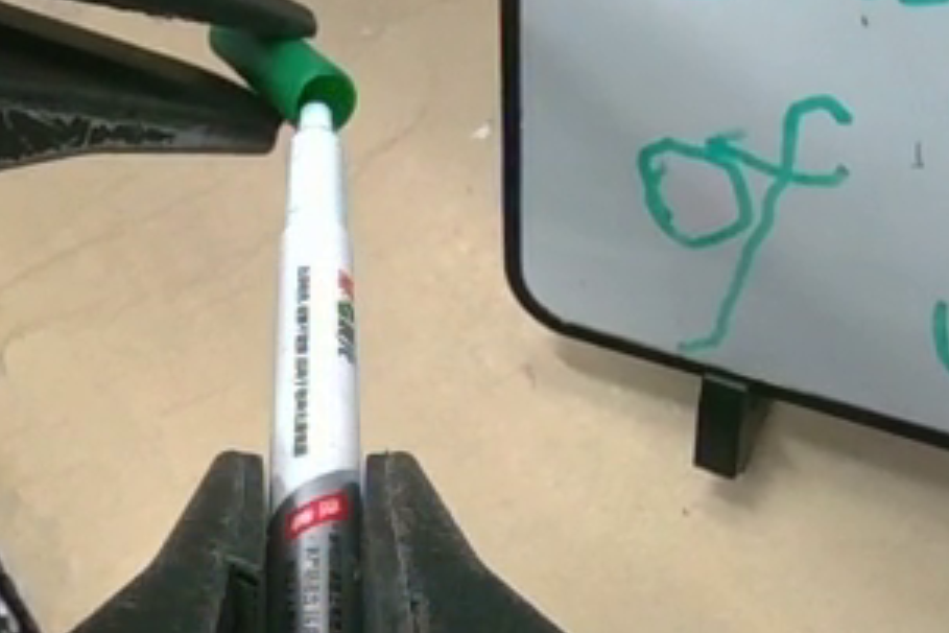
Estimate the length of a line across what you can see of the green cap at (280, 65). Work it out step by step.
Physical size ≈ 2.2 cm
Opposite edges: (241, 31), (346, 121)
Size in pixels = √((346 - 241)² + (121 - 31)²) = 138 px
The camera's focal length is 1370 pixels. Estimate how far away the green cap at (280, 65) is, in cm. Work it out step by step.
Distance from the camera = focal length · physical size / size in pixels = 1370 · 2.2 / 138 = 21.8 cm
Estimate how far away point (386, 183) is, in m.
0.47
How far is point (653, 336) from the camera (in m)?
0.39
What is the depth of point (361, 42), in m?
0.49
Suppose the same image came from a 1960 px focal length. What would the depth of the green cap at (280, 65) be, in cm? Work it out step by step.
Distance from the camera = focal length · physical size / size in pixels = 1960 · 2.2 / 138 = 31.2 cm
